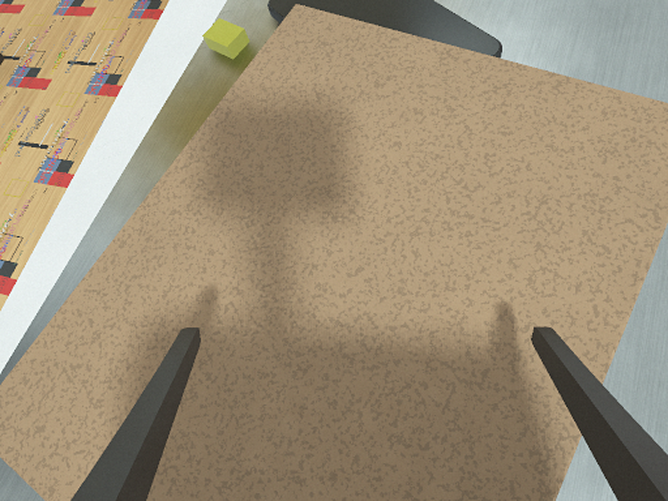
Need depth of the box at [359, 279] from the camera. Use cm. Maybe 16.4 cm.
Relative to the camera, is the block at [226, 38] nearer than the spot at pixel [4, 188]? yes
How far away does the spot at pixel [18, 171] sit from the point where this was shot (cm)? About 121.6 cm.
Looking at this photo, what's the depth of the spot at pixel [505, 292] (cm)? Looks like 15.2 cm.
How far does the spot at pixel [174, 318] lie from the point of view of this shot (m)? About 0.171 m.
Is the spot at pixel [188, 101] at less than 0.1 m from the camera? no
